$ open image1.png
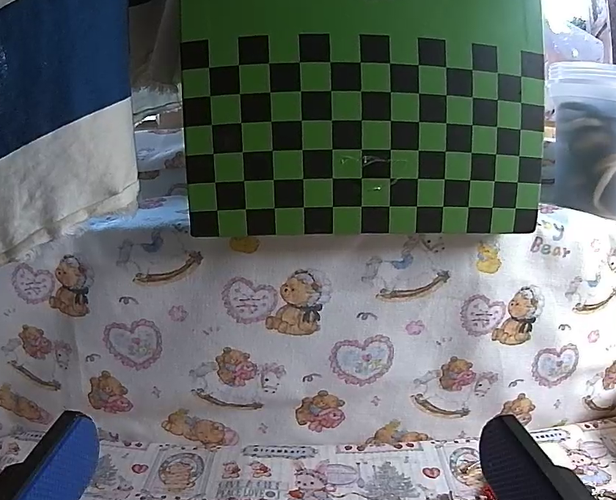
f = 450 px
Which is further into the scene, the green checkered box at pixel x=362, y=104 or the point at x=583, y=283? The more distant is the point at x=583, y=283.
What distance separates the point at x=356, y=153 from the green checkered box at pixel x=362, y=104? Around 22 mm, point to point.
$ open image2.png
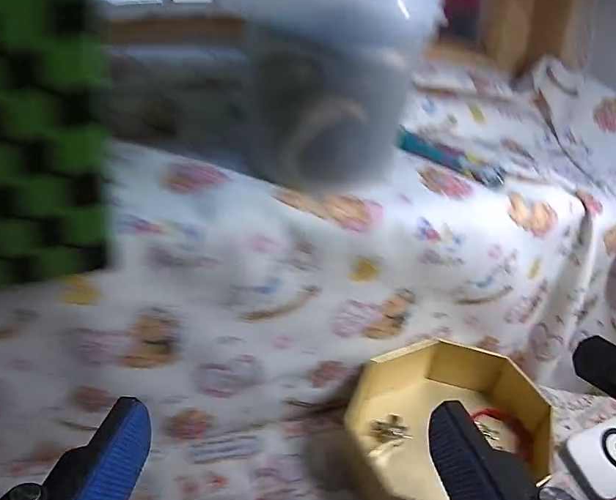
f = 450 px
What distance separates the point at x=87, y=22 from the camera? Close to 96 mm.
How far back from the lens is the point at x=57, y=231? Estimated at 127 mm.
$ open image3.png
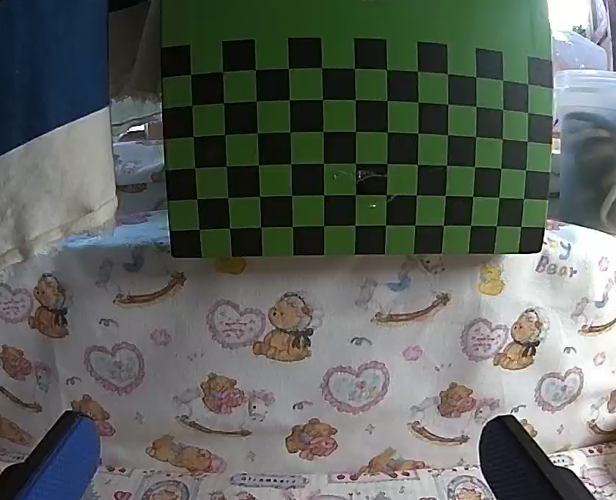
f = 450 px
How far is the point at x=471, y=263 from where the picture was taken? I'd say 217 mm.
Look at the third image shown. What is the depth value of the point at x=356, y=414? Estimated at 236 mm.
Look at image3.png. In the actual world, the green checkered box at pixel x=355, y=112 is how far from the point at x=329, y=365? It comes to 128 mm.
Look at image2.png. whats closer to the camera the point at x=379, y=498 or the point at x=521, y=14 The point at x=379, y=498, it seems.
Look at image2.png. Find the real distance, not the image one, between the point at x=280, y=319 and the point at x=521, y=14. 362 mm or so.
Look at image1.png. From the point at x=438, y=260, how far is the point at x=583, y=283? I get 103 mm.
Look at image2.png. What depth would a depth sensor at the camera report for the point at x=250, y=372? Around 230 mm.
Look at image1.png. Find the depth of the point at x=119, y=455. 246 mm from the camera.
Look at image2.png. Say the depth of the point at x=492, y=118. 335 mm, roughly.
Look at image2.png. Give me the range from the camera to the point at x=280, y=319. Somewhere near 218 mm.
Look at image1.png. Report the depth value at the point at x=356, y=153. About 198 mm.
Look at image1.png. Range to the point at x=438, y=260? Around 235 mm.
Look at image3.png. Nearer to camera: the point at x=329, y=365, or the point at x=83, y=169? The nearer one is the point at x=83, y=169.
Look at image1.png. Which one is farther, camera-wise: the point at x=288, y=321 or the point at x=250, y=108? The farther one is the point at x=288, y=321.
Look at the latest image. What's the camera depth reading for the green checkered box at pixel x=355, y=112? Close to 177 mm.
